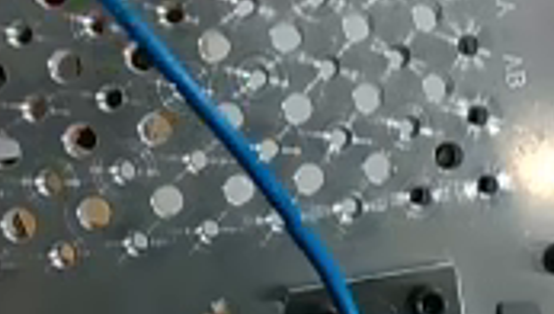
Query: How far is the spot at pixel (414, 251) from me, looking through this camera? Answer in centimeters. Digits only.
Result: 27.2
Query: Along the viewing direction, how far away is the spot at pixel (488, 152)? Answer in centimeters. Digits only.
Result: 27.2
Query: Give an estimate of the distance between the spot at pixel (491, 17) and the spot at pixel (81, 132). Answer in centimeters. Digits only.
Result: 11.9
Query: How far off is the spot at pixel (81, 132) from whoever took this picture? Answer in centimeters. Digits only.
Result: 27.3
